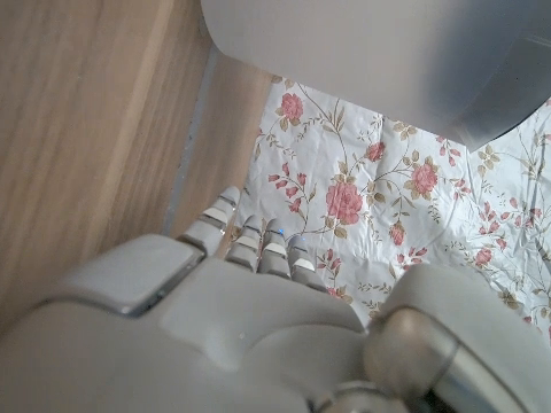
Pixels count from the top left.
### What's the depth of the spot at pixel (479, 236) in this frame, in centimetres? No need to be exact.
50 cm

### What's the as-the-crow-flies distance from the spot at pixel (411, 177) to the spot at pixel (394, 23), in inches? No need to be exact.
16 in

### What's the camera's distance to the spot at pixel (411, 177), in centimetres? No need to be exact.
52 cm

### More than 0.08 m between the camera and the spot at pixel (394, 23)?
yes

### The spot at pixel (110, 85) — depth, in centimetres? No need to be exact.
15 cm

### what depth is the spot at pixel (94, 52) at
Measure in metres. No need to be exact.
0.13 m

